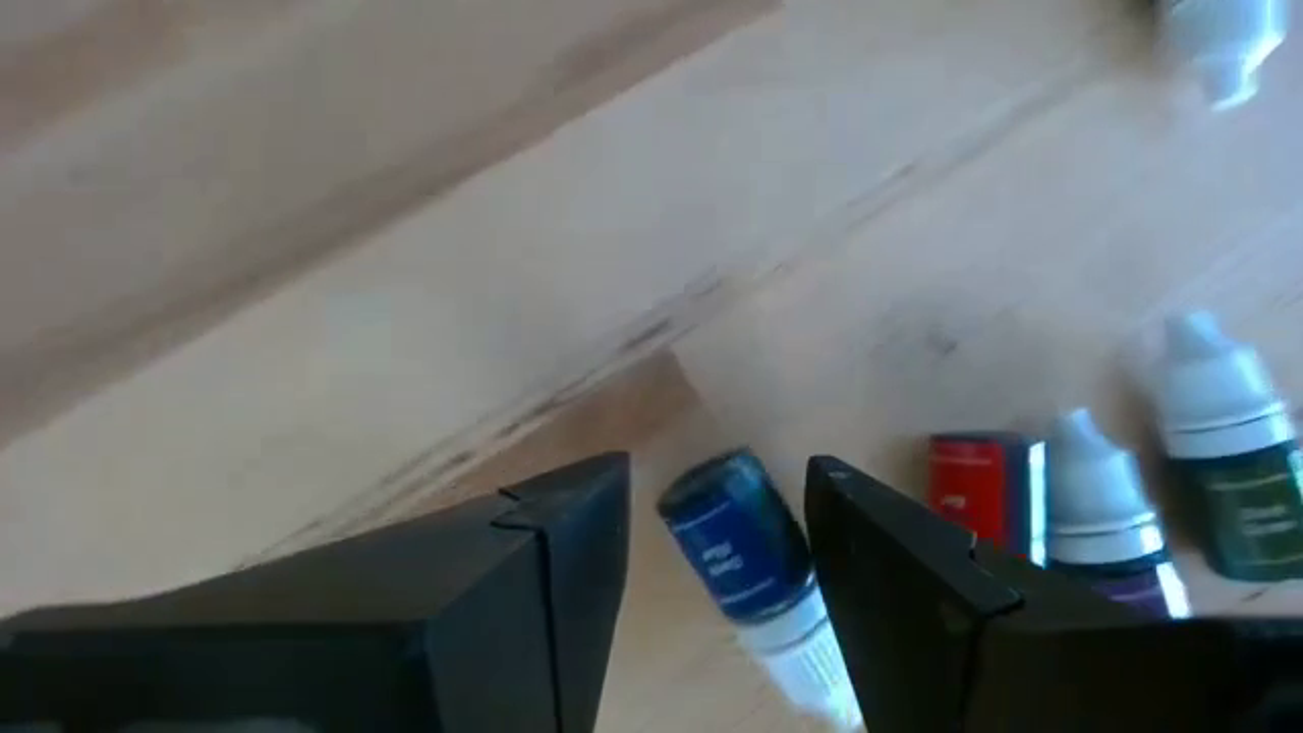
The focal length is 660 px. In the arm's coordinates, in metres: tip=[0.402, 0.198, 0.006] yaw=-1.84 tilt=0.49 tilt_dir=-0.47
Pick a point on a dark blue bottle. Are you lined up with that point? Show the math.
Dark blue bottle: pixel (731, 540)
Spot straight below the gripper: (729, 478)
Offset right in the picture ≈ -0.001 m
Offset up in the picture ≈ -0.009 m
Picture right, in the arm's axes = (cos(yaw), sin(yaw)) = (cos(-1.84), sin(-1.84)) = (-0.266, -0.964)
Picture up, in the arm's axes = (-sin(yaw), cos(yaw)) = (0.964, -0.266)
Move = offset right · picture right + offset up · picture up = -0.001 · (-0.266, -0.964) + (-0.009) · (0.964, -0.266) = (-0.008, 0.003) m
Target = tip + move = (0.402, 0.198) + (-0.008, 0.003) = (0.394, 0.201) m
Distance to move = √((-0.008)² + 0.003²) = 0.009 m
Lined up (within 0.02 m)? 0.009 < 0.02, so yes
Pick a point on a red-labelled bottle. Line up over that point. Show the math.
Red-labelled bottle: pixel (988, 489)
Spot straight below the gripper: (729, 478)
Offset right in the picture ≈ 0.043 m
Offset up in the picture ≈ -0.002 m
Picture right, in the arm's axes = (cos(yaw), sin(yaw)) = (cos(-1.84), sin(-1.84)) = (-0.266, -0.964)
Picture up, in the arm's axes = (-sin(yaw), cos(yaw)) = (0.964, -0.266)
Move = offset right · picture right + offset up · picture up = 0.043 · (-0.266, -0.964) + (-0.002) · (0.964, -0.266) = (-0.013, -0.041) m
Target = tip + move = (0.402, 0.198) + (-0.013, -0.041) = (0.389, 0.157) m
Distance to move = √((-0.013)² + (-0.041)²) = 0.043 m
Lined up before moving (within 0.02 m)? 0.043 ≥ 0.02, so no
